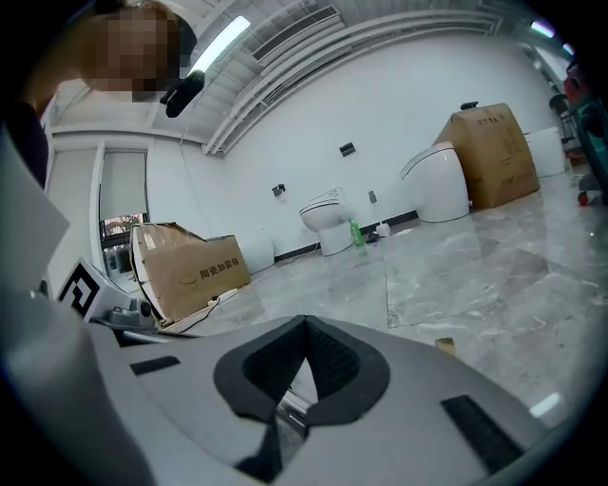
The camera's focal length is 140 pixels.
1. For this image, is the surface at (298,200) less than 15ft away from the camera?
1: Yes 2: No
1
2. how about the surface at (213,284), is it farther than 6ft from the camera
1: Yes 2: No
2
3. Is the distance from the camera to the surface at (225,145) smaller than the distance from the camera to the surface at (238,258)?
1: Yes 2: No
2
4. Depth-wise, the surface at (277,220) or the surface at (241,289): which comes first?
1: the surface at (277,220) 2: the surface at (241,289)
2
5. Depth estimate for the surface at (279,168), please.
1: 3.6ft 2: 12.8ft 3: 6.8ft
3
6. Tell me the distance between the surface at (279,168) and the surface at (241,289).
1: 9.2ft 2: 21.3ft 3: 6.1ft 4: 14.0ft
3
